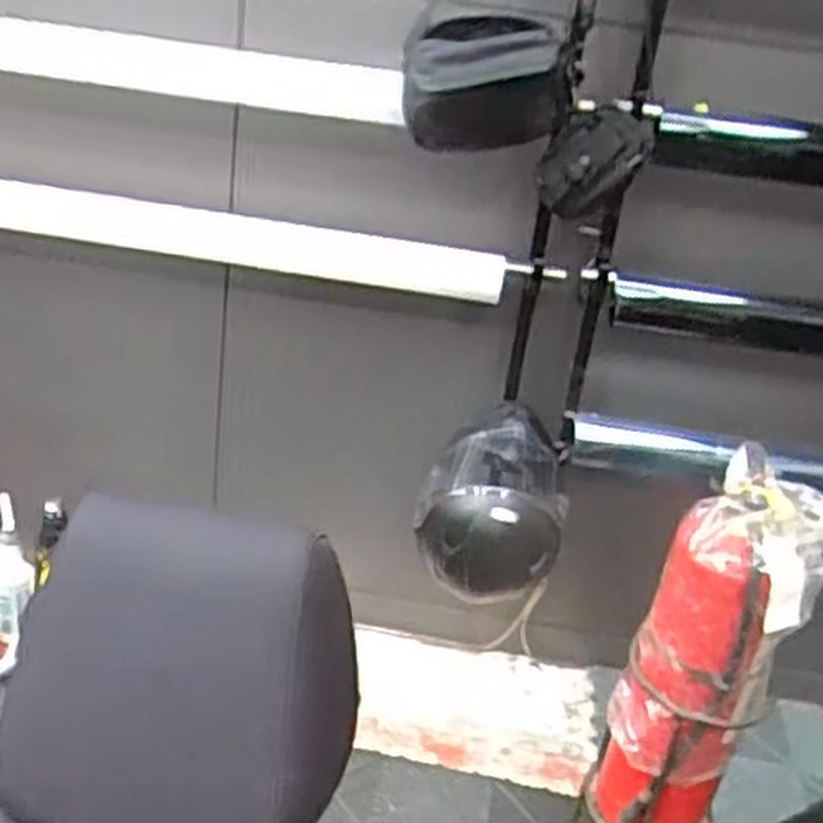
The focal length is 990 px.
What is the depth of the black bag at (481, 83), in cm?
148.4
